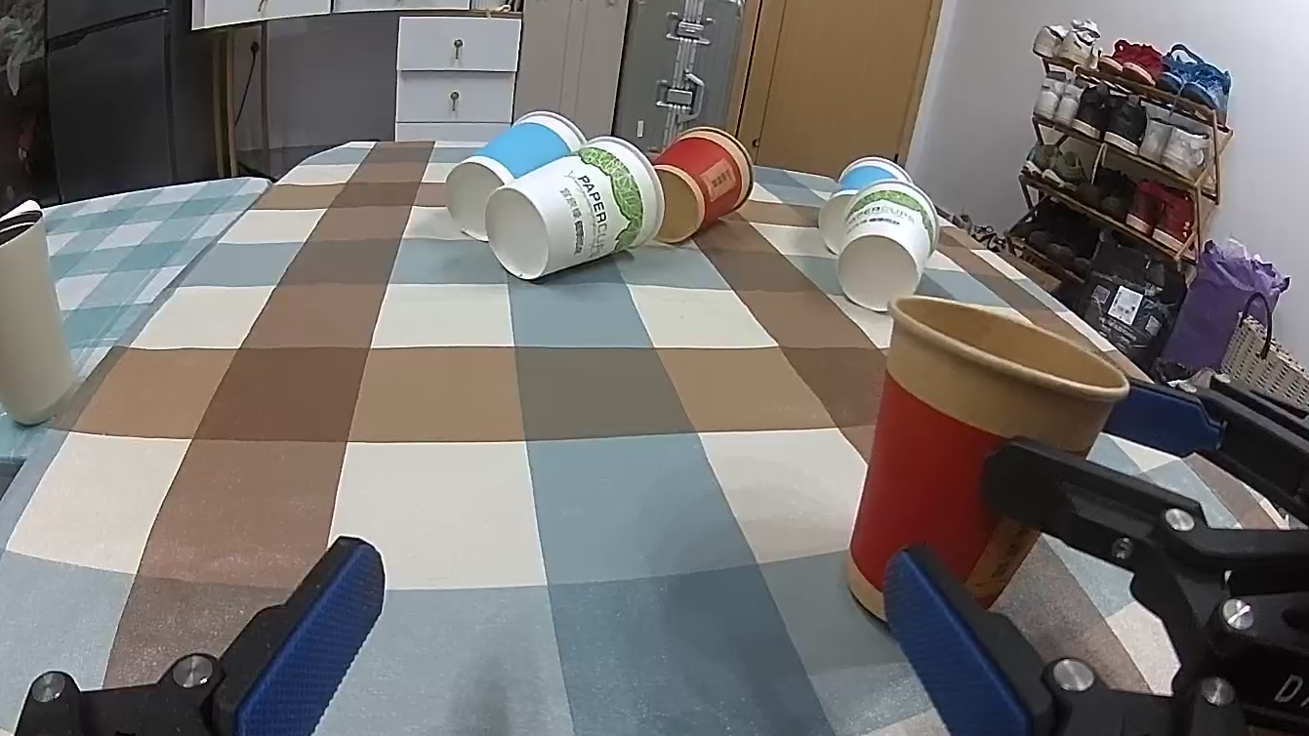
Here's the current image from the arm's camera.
Query: Compared with 30 mm, is the green-print white cup at (595, 204) wider?
a: Yes
b: No
Result: a
Query: i want the blue cup at (541, 138) where the green-print white cup at (595, 204) is. how far left/right, up/down and forward/back in camera terms?
a: 40 mm left, 63 mm down, 52 mm back
b: 40 mm right, 63 mm down, 52 mm back
c: 40 mm left, 63 mm up, 52 mm back
d: 40 mm right, 63 mm up, 52 mm back
Result: b
